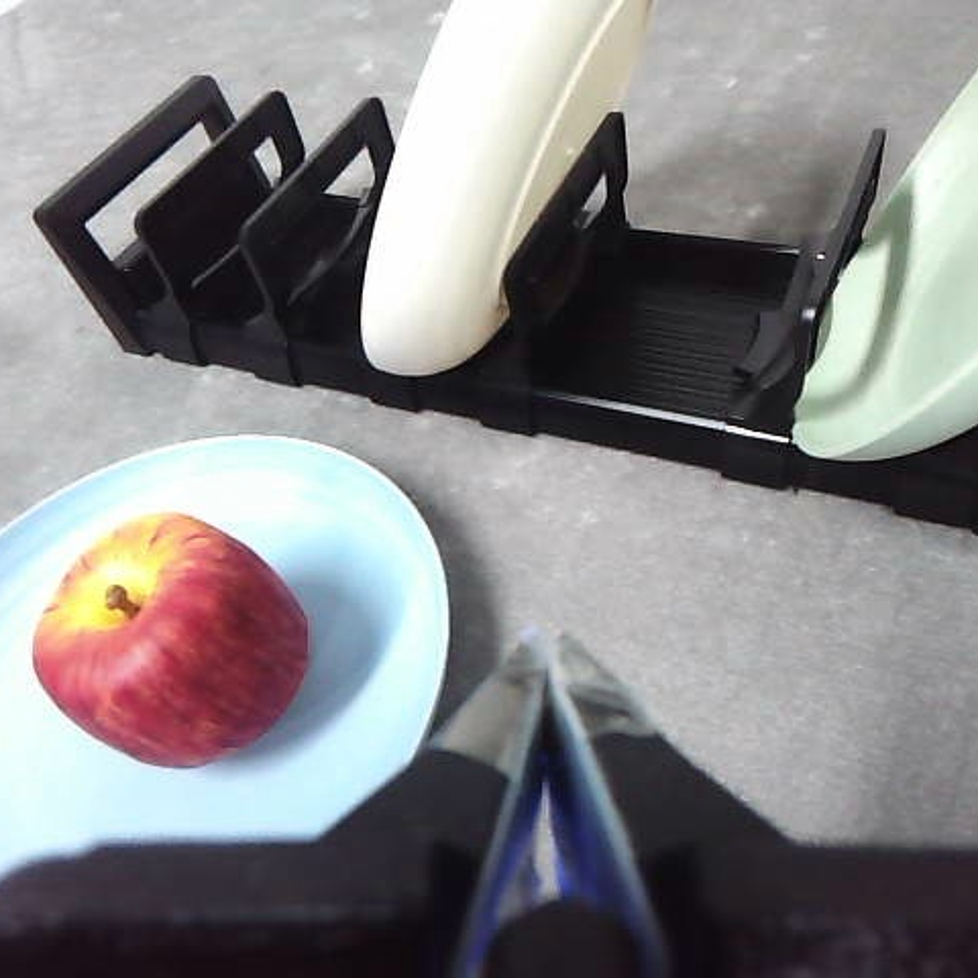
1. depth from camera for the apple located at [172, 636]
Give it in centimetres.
It's 24.8 cm away.
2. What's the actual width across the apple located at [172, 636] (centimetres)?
Somewhere near 7.3 cm.
